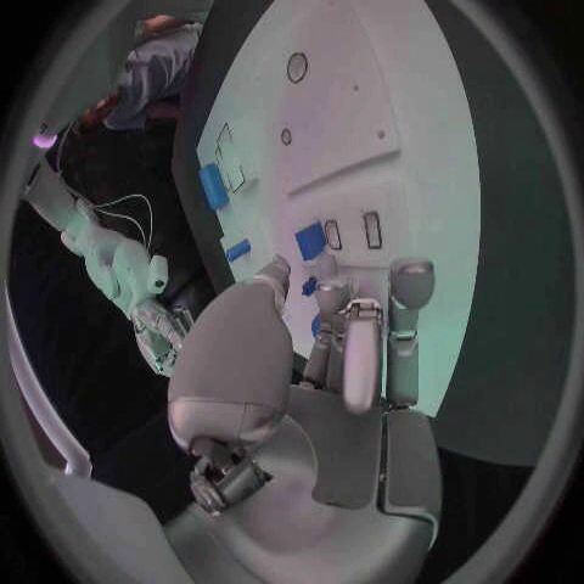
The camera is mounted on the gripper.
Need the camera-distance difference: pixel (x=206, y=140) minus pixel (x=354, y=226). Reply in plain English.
About 10.0 cm.
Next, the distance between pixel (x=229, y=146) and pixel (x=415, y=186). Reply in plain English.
About 21.2 cm.
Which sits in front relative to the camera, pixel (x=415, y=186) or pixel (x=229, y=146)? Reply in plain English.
Going with pixel (x=415, y=186).
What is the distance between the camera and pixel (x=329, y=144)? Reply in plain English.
10.5 cm or so.
